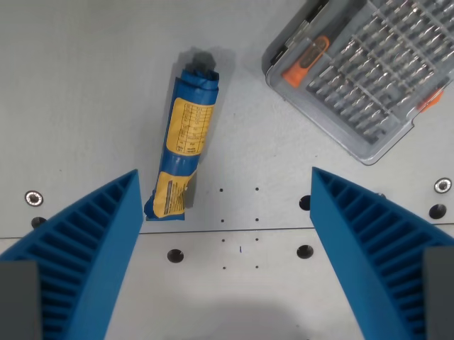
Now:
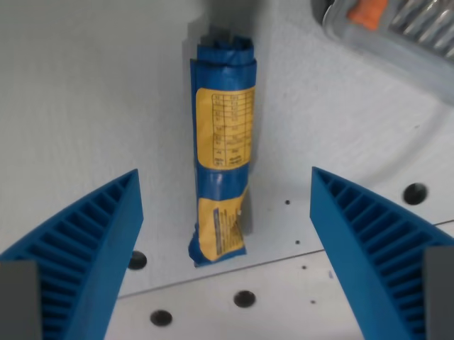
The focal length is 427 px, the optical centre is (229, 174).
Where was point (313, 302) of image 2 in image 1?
[224, 268]
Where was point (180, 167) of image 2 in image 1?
[151, 148]
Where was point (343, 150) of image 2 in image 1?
[266, 161]
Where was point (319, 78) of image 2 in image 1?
[258, 109]
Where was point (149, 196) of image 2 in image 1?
[123, 164]
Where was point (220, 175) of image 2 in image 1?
[178, 158]
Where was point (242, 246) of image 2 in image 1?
[182, 213]
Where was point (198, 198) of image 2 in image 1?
[160, 171]
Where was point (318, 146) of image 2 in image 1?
[249, 155]
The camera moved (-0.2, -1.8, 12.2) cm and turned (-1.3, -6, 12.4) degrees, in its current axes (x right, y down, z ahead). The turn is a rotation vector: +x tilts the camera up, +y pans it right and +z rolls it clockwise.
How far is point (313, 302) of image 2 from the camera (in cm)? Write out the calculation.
Same point in image 1: (224, 268)
Lens distortion: small
Corrected for the turn = (224, 268) rotated by (1.3, 6, -12.4) degrees = (288, 253)
Disparity in y = 253 − 302 = -49 px
Pixels from centre = 253 − 174 = 79 px
Depth = (focal length × move down − pixels from centre × move ahead) / disparity = (427 × (-1.8) − 79 × 12.2) / (-49) = (-768.6 − 963.8) / (-49) = -1732.4 / (-49) = 35.4 cm
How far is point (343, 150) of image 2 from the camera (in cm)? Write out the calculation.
Same point in image 1: (266, 161)
Lens distortion: small
Corrected for the turn = (266, 161) rotated by (1.3, 6, -12.4) degrees = (307, 138)
Disparity in x = 307 − 343 = -36 px
Pixels from centre = 307 − 229 = 78 px
Depth = (focal length × move right − pixels from centre × move ahead) / disparity = (427 × (-0.2) − 78 × 12.2) / (-36) = (-85.4 − 951.6) / (-36) = -1037 / (-36) = 28.8 cm
